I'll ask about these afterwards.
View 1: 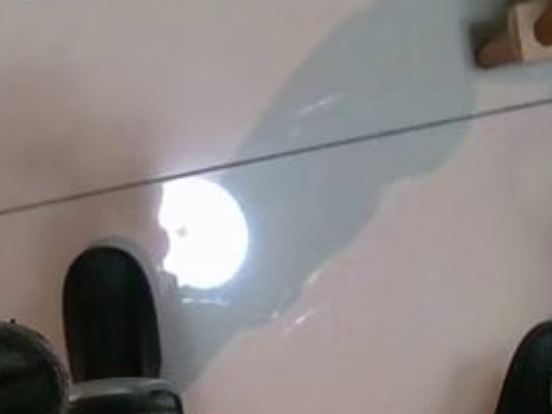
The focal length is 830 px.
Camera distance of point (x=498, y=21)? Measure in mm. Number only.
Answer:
686
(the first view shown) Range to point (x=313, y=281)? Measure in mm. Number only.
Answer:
676
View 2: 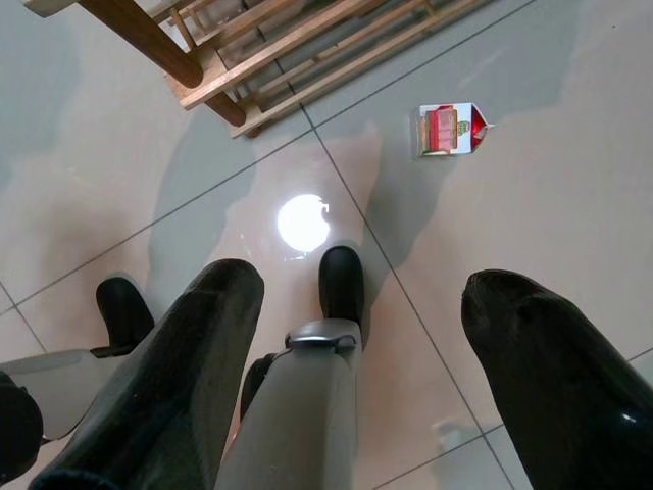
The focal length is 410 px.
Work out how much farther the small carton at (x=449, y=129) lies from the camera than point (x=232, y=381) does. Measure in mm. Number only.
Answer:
485
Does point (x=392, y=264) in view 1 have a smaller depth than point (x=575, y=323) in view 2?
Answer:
no
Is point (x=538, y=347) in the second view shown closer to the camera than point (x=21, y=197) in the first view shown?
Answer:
yes
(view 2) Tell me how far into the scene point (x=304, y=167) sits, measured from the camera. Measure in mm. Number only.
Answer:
663
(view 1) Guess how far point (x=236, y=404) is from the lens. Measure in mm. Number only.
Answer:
671
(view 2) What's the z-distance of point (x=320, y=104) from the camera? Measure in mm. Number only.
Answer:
643
